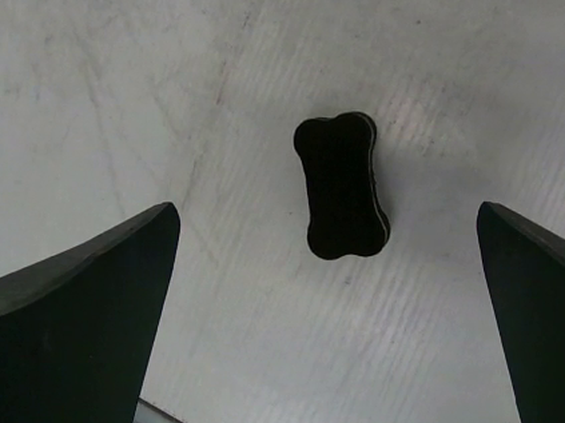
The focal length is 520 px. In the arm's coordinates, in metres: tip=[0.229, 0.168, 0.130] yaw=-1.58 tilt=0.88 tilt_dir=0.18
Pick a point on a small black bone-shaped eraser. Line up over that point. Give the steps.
Small black bone-shaped eraser: pixel (333, 146)
Going straight down, the gripper lands at: (377, 186)
Gap right in the image ≈ -0.021 m
Gap up in the image ≈ 0.019 m
Image right, in the arm's axes = (cos(yaw), sin(yaw)) = (cos(-1.58), sin(-1.58)) = (-0.009, -1.000)
Image up, in the arm's axes = (-sin(yaw), cos(yaw)) = (1.000, -0.009)
Move = gap right × image right + gap up × image up = -0.021 × (-0.009, -1.000) + 0.019 × (1.000, -0.009) = (0.019, 0.021) m
New position = tip + move = (0.229, 0.168) + (0.019, 0.021) = (0.248, 0.189) m
Distance to move = √(0.019² + 0.021²) = 0.028 m
Already lined up (within 0.02 m)? 0.028 ≥ 0.02, so no
